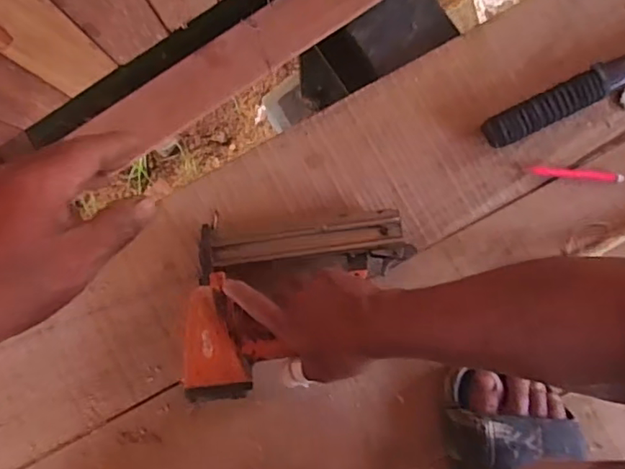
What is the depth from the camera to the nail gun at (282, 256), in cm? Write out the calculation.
Opposite edges: (198, 251), (416, 251)
Actual size across the line of sight ~ 21.9 cm
Apparent size = 416 - 198 = 218 px
Focal length ~ 580 px
Distance from the camera = focal length * actual size / apparent size = 580 * 21.9 / 218 = 58.3 cm
